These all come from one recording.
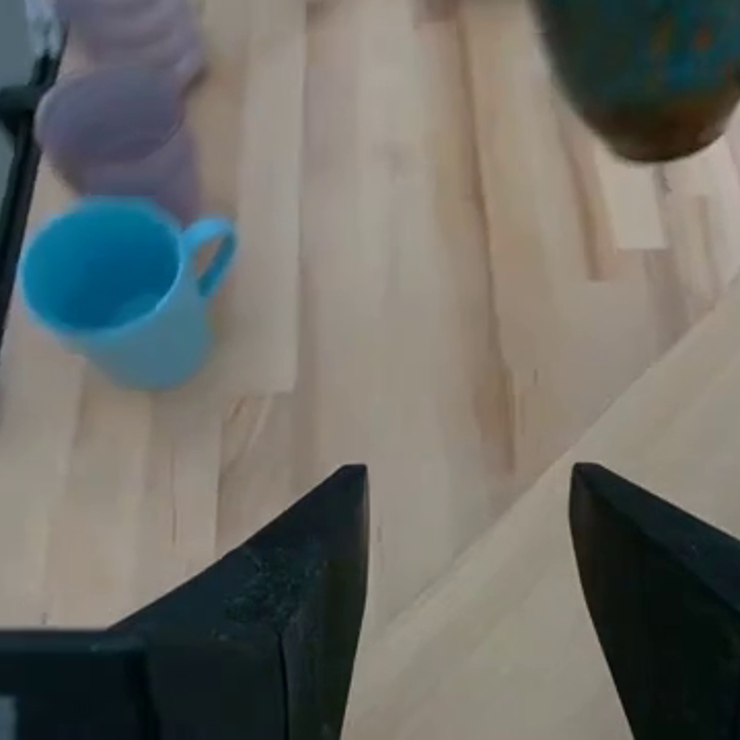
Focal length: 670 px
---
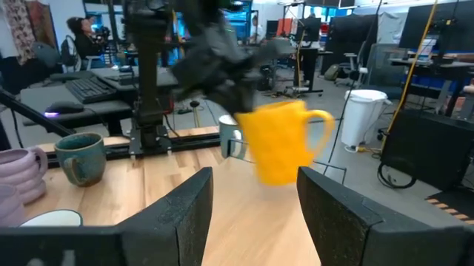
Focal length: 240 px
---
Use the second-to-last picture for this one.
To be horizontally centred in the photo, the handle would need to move right.
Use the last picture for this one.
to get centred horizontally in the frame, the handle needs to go right.
